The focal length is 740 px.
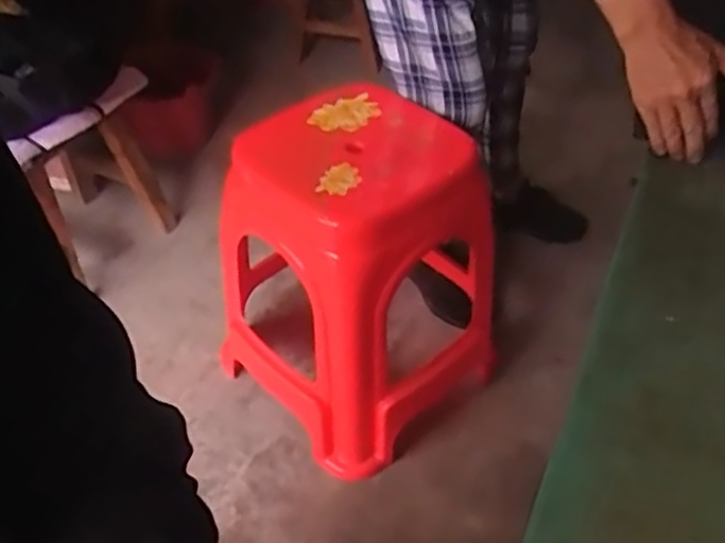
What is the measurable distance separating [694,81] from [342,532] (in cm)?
77.2

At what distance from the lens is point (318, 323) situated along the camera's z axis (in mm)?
1047

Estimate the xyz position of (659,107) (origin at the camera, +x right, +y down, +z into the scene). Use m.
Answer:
(0.286, -0.158, 0.712)

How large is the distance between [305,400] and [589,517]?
0.687 m

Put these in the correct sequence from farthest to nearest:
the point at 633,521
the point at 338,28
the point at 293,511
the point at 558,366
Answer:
the point at 338,28 > the point at 558,366 > the point at 293,511 > the point at 633,521

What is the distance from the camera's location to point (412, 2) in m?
1.048

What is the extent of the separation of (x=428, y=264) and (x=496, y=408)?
305 millimetres

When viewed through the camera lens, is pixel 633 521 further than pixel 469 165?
No

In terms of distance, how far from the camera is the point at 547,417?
121.5 centimetres

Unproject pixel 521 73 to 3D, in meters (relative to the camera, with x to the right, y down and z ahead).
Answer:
(0.281, -0.350, 1.309)

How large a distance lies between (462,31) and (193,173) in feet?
2.607

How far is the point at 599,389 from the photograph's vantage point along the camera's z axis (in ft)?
1.809

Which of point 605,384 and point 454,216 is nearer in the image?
point 605,384

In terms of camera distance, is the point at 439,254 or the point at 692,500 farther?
the point at 439,254

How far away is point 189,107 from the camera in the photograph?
1.698m

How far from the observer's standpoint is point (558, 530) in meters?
0.488

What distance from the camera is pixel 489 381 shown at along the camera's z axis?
1297 mm

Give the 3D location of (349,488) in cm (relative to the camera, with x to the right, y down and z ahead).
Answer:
(-2.0, 34.2, 116.4)

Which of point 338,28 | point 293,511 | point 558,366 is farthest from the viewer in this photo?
point 338,28

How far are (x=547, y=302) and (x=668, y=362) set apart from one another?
93.2 centimetres

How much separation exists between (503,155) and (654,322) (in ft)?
2.945

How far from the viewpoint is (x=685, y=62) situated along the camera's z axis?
0.742m

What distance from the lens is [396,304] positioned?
1424mm
